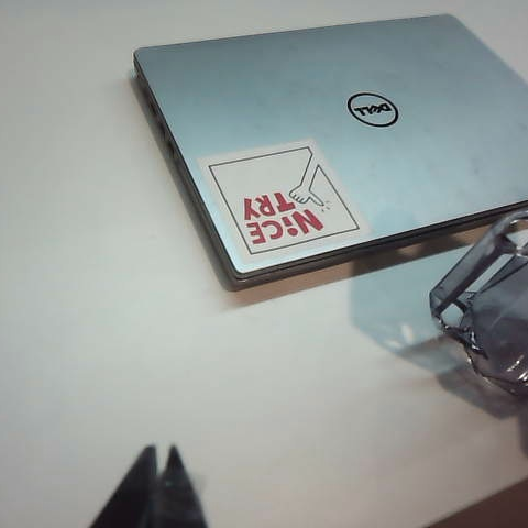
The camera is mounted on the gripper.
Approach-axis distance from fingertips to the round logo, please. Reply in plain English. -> Estimated 33.7 centimetres.
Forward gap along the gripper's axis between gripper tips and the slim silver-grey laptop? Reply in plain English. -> 29.4 centimetres along the approach axis.
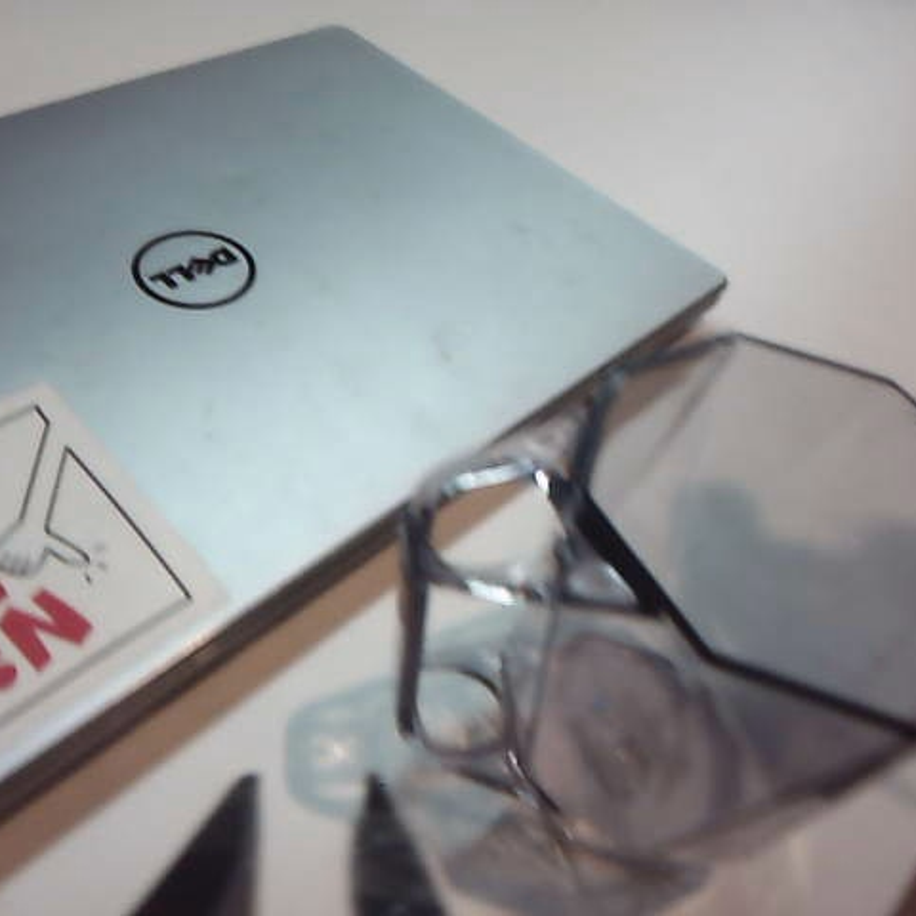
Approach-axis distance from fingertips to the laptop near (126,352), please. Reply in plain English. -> Estimated 18.0 centimetres.
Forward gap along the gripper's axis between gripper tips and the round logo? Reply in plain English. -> 22.1 centimetres along the approach axis.
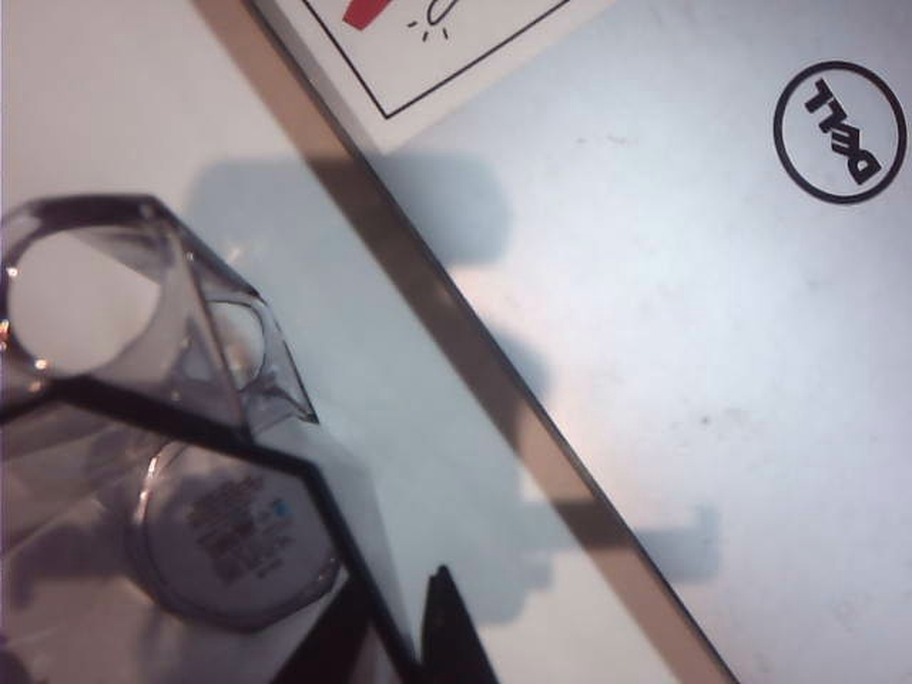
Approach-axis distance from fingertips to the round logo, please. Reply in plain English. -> Estimated 12.6 centimetres.
